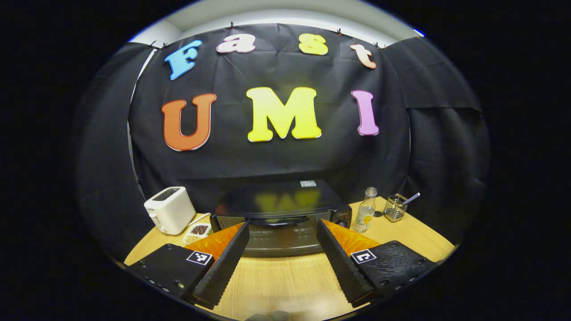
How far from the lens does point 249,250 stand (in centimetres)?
31.5

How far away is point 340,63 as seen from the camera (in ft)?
1.855

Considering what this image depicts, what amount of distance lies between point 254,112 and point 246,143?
0.542 feet

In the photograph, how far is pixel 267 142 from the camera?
1.973 ft

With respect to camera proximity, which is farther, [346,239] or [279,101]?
[279,101]

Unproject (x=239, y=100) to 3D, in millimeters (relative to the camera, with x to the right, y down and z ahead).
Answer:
(-202, -322, 563)

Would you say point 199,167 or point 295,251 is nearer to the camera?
point 295,251

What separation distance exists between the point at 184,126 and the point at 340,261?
73.9cm

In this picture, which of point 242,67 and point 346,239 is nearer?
point 346,239

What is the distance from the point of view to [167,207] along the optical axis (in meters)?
0.360

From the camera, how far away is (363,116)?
633 millimetres

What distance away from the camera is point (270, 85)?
57.4 cm

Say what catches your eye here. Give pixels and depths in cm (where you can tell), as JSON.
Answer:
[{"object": "wire mesh holder", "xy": [395, 208]}, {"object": "wooden table", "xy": [276, 280]}, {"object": "black electric oven", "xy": [281, 203], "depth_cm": 32.7}, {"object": "white toaster", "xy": [170, 209], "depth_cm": 36.9}, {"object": "clear bottle", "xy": [365, 212]}]

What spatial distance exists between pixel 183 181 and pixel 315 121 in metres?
0.705

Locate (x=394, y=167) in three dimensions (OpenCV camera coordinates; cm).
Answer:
(70.6, 2.5, 71.7)

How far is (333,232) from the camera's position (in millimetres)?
111

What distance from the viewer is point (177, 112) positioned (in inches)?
19.82

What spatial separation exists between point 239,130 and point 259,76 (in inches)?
12.77
